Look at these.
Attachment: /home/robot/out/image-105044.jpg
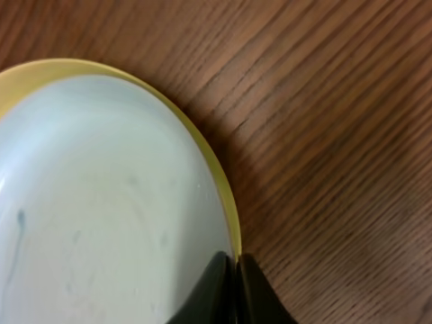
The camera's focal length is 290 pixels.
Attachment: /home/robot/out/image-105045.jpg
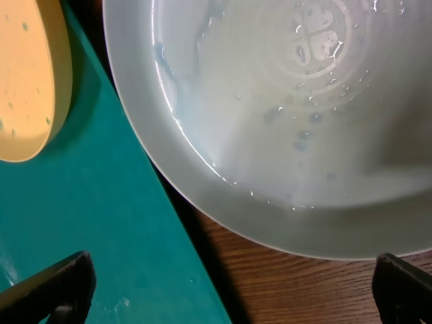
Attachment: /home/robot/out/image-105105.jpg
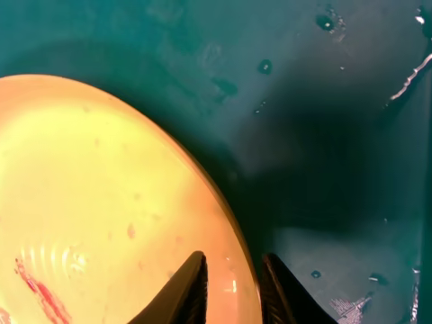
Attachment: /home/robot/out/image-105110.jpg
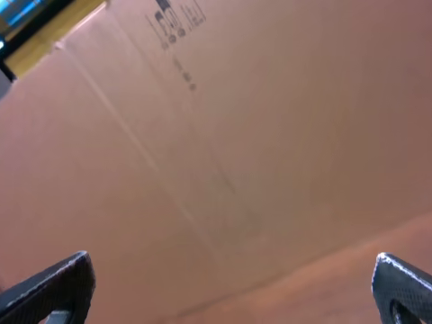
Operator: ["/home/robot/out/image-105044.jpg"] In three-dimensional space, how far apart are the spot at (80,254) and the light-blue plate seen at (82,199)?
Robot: ~1.4in
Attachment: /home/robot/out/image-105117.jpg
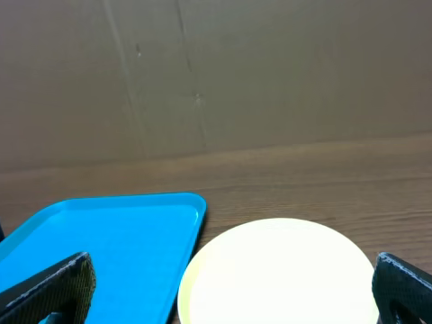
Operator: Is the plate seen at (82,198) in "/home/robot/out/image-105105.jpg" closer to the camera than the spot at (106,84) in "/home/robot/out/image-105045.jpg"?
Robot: yes
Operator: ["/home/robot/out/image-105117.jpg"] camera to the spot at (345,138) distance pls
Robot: ~23.4in
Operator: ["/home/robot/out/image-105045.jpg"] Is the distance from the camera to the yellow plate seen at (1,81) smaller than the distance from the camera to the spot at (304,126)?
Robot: no
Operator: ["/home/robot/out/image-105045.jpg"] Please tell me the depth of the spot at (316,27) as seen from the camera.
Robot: ~4.7in
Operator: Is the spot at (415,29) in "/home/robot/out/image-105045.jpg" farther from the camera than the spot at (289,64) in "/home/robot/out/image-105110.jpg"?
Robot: no
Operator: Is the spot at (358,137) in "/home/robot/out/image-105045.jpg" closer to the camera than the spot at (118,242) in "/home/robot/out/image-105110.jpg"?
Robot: yes
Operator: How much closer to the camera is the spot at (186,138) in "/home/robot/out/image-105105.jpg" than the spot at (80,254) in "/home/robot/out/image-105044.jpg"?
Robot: 2.4in
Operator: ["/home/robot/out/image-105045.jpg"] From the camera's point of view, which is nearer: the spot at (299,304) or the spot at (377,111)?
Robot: the spot at (377,111)
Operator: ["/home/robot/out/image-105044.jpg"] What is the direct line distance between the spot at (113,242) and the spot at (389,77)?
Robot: ~6.8in
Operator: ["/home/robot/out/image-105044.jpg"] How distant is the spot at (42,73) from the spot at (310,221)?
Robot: ~6.5in
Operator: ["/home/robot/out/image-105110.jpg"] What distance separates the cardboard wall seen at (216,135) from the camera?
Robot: ~26.3in
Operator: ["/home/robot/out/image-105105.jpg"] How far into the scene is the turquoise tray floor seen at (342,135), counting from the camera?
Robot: ~3.9in
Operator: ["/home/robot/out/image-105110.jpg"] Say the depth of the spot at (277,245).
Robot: ~29.2in
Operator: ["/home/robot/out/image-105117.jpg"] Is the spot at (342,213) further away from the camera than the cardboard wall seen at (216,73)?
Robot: no
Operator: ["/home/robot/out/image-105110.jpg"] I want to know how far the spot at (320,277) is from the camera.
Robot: ~26.6in
